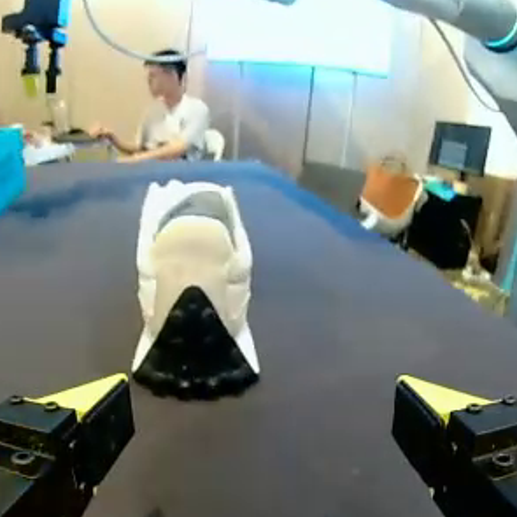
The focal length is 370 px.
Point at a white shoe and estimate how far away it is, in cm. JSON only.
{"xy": [195, 347], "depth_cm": 22.7}
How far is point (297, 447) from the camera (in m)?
0.208
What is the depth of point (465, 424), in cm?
6.7
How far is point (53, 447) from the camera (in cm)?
6.0
